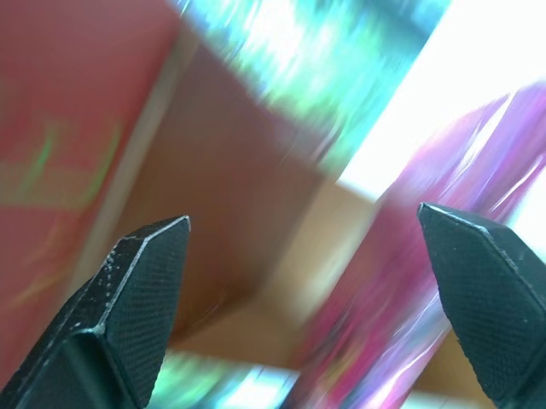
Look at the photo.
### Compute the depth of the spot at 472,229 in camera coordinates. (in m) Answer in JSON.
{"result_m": 0.079}

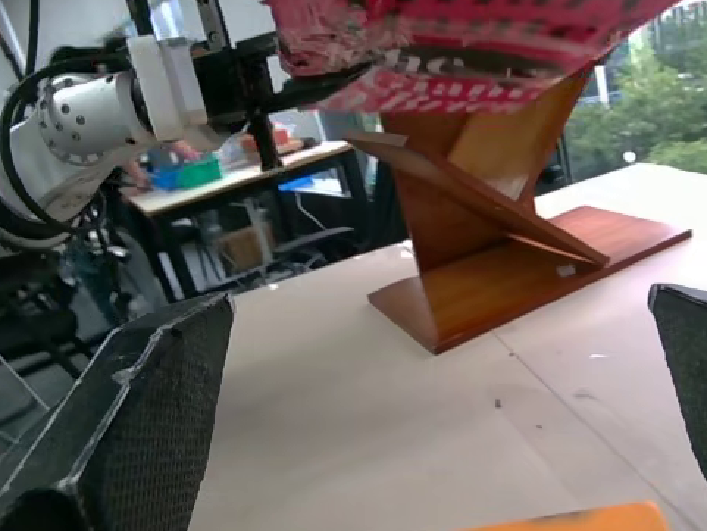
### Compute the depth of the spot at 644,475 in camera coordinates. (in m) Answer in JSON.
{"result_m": 0.289}

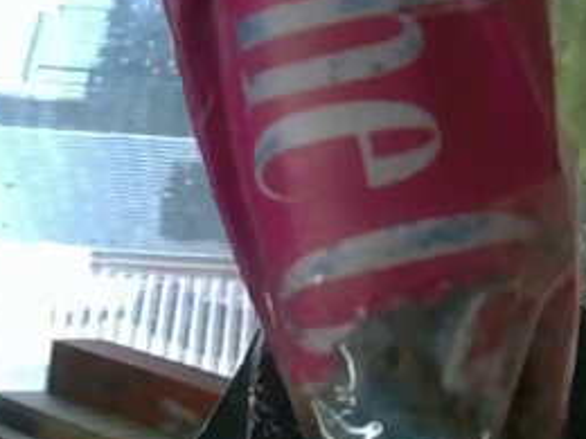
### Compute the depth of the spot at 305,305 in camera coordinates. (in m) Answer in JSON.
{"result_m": 0.061}

